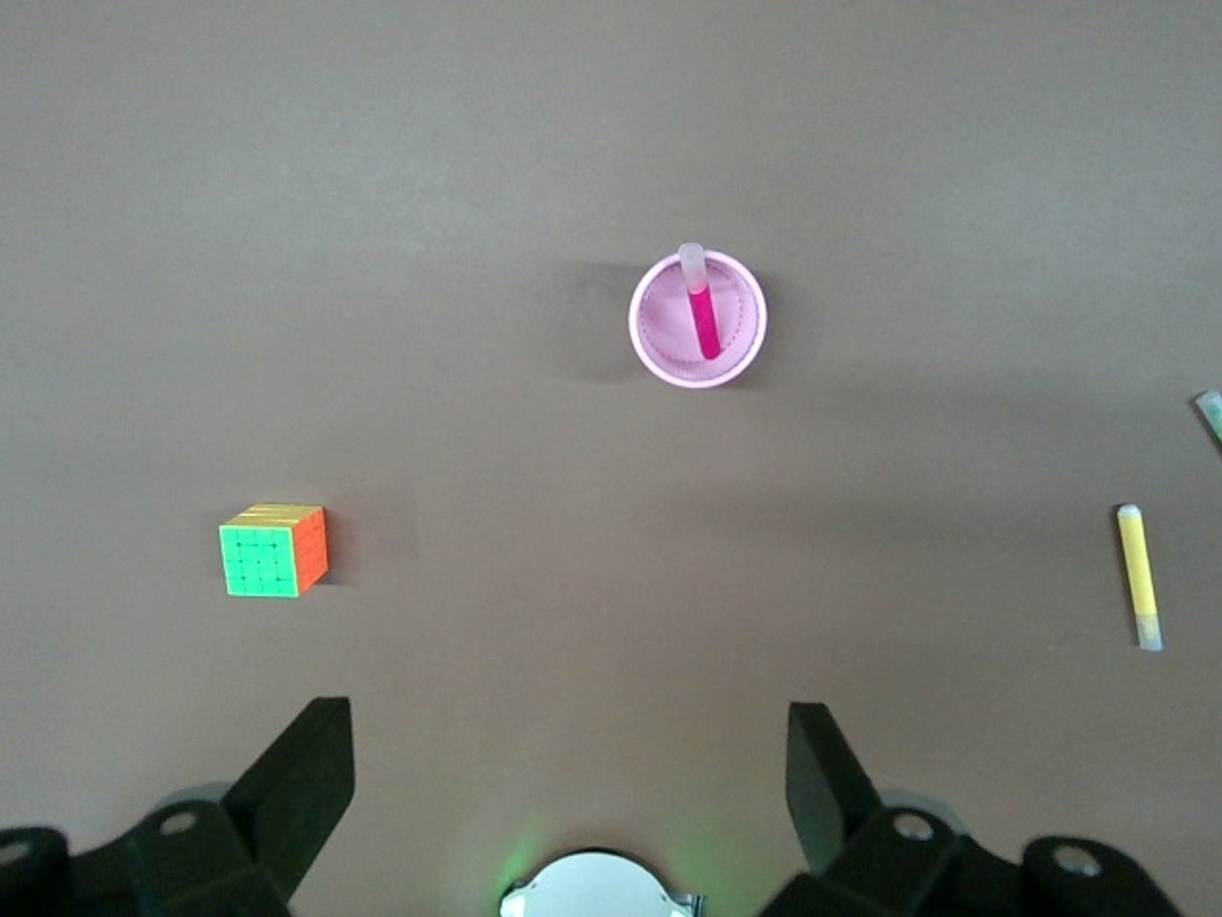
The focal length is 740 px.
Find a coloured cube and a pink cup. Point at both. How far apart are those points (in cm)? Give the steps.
Coloured cube: pixel (273, 545), depth ≈ 58.0 cm
Pink cup: pixel (659, 316), depth ≈ 57.3 cm
Difference in the image plane ≈ 35.1 cm
Depth difference = 58.0 − 57.3 = 0.7 cm
Distance = √(difference in the image plane² + depth difference²) = √(35.1² + 0.7²) = 35.1 cm
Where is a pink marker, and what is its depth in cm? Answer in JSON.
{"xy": [690, 253], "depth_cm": 46.7}
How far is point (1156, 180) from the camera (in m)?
0.535
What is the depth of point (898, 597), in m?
0.625
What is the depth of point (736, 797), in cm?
68.1
